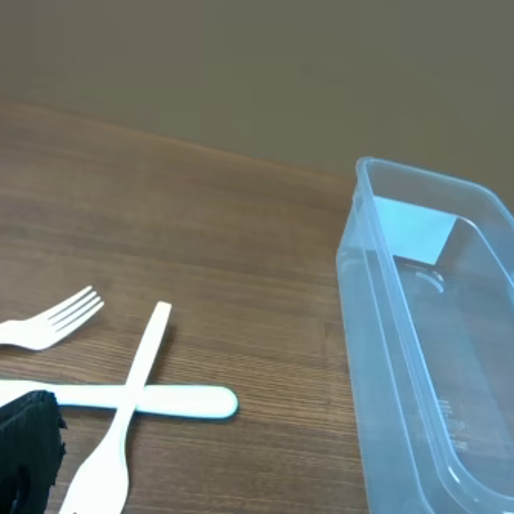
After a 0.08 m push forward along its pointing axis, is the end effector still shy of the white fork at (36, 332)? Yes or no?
yes
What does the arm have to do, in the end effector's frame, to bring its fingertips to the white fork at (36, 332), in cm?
You'd move 16.2 cm left, 11.2 cm down and 17.5 cm forward.
